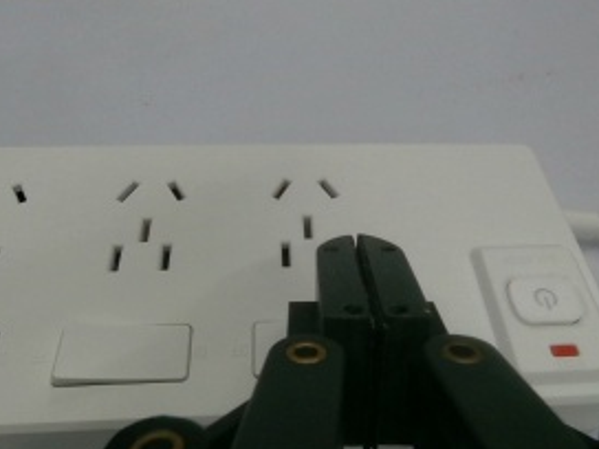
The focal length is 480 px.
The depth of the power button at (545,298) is 121 mm.
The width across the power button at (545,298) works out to 18 mm.
